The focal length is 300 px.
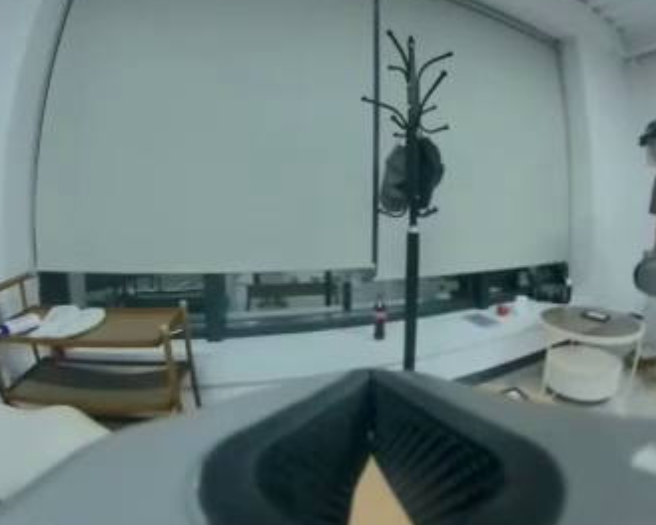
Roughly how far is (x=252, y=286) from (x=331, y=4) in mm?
1633

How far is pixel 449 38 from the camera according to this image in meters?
1.45

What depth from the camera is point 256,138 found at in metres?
1.32

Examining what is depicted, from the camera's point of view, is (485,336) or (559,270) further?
(559,270)

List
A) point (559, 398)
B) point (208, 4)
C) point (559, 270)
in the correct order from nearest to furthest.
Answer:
1. point (208, 4)
2. point (559, 398)
3. point (559, 270)

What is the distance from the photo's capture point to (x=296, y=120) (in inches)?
52.88

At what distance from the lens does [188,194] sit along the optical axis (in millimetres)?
1292

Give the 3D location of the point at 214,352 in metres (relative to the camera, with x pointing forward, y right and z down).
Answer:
(1.383, -0.533, 0.429)

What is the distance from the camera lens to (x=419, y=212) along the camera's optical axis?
1.04 meters

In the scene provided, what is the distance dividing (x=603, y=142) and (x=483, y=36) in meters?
1.27

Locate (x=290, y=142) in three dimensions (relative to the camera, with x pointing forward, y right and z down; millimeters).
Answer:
(1358, -188, -569)

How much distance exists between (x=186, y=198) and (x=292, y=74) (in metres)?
0.78

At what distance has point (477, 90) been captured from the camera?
60.94 inches

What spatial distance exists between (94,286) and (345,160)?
1630 mm

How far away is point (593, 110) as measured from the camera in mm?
1587

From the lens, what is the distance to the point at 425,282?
6.271ft

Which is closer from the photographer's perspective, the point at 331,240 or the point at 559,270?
the point at 331,240

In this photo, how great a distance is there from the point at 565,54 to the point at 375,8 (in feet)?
5.56

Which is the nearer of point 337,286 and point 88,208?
point 88,208

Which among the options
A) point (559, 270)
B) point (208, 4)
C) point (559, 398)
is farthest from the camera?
point (559, 270)

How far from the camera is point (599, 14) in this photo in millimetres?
1380

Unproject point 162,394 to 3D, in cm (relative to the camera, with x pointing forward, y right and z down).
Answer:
(90.3, -53.4, 43.6)

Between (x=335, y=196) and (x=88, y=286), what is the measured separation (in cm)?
153.6
